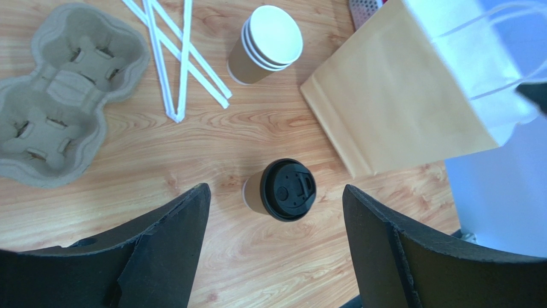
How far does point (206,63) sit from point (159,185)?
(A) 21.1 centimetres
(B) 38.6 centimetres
(A)
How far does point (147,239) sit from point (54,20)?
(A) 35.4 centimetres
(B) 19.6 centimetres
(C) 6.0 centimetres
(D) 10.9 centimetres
(A)
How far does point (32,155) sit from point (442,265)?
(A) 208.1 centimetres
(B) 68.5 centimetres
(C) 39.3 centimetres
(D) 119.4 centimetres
(C)
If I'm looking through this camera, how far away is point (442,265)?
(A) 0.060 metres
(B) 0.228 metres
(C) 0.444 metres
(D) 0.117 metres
(A)
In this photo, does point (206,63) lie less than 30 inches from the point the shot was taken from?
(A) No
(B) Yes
(B)
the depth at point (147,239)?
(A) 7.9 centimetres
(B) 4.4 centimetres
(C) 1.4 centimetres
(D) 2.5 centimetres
(A)
